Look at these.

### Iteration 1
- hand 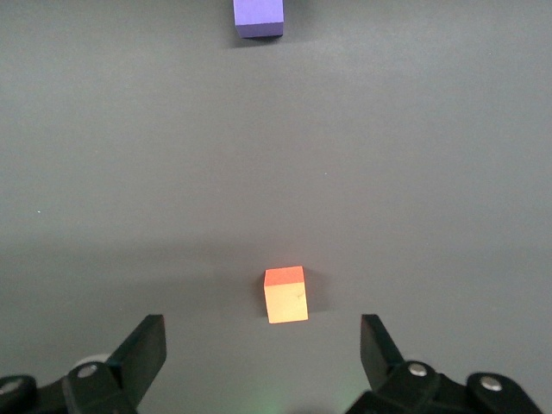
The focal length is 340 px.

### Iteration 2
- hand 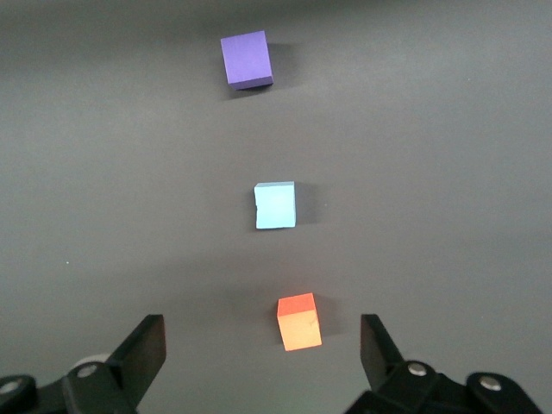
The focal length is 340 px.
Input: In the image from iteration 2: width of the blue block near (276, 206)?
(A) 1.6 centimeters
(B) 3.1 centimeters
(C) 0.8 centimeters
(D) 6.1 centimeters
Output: D
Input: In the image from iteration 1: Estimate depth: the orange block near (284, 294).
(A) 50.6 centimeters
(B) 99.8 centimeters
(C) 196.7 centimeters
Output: A
